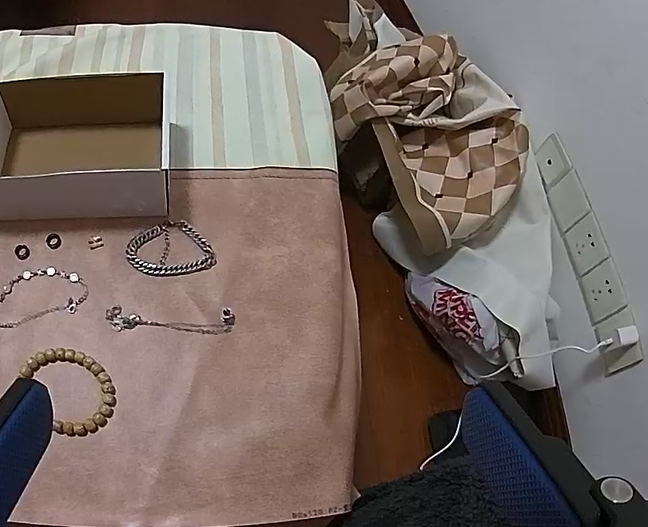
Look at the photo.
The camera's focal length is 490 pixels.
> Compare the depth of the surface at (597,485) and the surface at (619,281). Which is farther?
The surface at (619,281)
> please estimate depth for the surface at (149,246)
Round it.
41cm
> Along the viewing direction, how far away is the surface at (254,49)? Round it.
55cm
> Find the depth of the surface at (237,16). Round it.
126cm
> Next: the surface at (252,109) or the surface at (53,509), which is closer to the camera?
The surface at (53,509)
